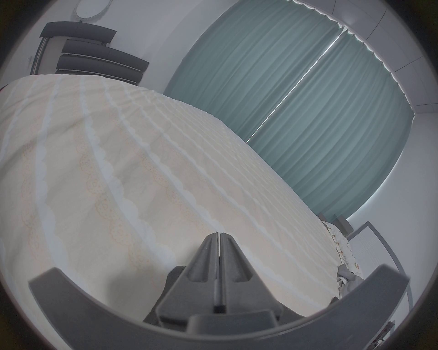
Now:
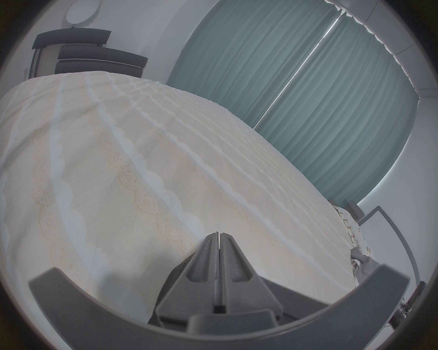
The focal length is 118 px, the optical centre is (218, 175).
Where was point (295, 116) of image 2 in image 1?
[288, 131]
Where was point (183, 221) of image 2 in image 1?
[154, 252]
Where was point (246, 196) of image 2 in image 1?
[224, 223]
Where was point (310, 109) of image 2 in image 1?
[303, 126]
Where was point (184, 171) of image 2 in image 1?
[161, 198]
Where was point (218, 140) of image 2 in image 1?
[204, 159]
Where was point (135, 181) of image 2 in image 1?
[111, 210]
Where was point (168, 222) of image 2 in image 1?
[139, 253]
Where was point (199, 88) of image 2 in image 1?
[197, 98]
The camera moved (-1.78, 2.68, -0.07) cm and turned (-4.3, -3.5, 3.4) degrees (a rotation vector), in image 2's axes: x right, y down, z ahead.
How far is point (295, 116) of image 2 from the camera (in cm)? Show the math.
Same point in image 1: (288, 131)
Lens distortion: too large to triangulate
Depth ~ 107.0 cm
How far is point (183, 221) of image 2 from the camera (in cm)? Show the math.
Same point in image 1: (154, 252)
Lens distortion: too large to triangulate
Depth ~ 9.6 cm
